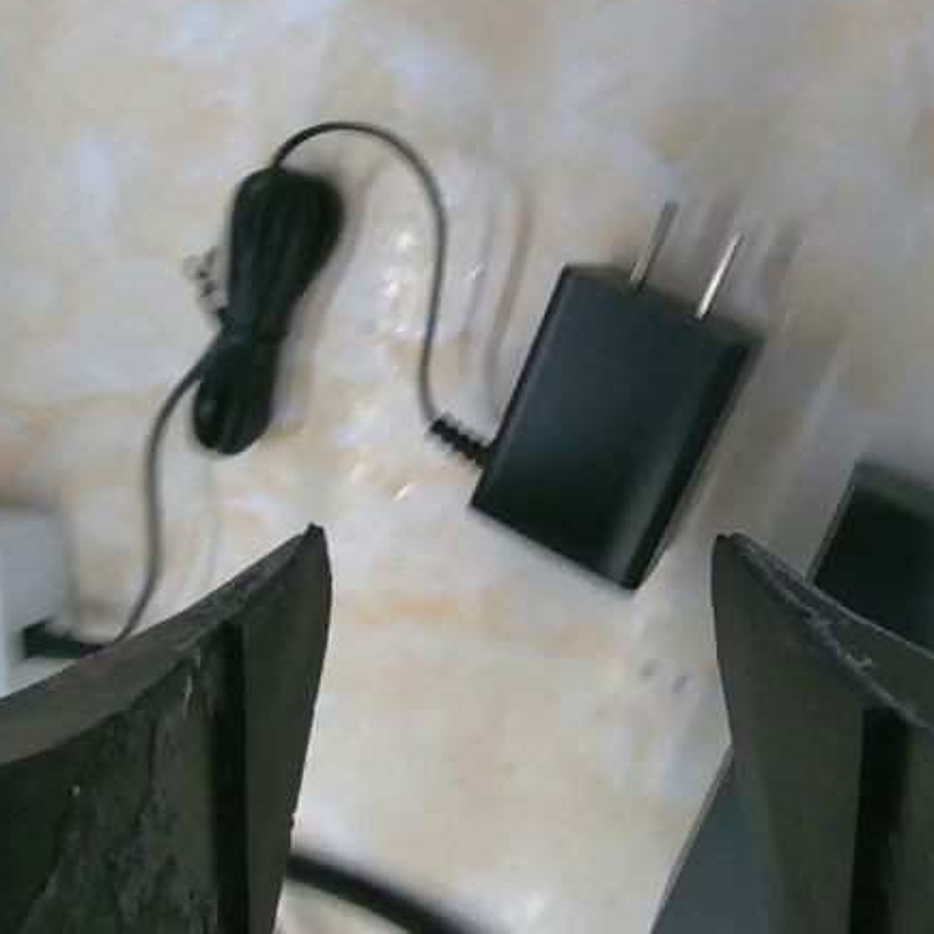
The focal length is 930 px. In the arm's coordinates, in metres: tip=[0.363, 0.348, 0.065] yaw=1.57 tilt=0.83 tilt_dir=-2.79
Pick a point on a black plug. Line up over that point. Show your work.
Black plug: pixel (635, 364)
Where the gripper would land: (553, 532)
Error right in the picture ≈ 0.015 m
Error up in the picture ≈ 0.030 m
Picture right, in the arm's axes = (cos(yaw), sin(yaw)) = (cos(1.57), sin(1.57)) = (0.001, 1.000)
Picture up, in the arm's axes = (-sin(yaw), cos(yaw)) = (-1.000, 0.001)
Move = error right × picture right + error up × picture up = 0.015 × (0.001, 1.000) + 0.030 × (-1.000, 0.001) = (-0.030, 0.015) m
Goal = tip + move = (0.363, 0.348) + (-0.030, 0.015) = (0.333, 0.363) m
Length of the move = √((-0.030)² + 0.015²) = 0.034 m
Lined up before the move (within 0.02 m)? 0.034 ≥ 0.02, so no
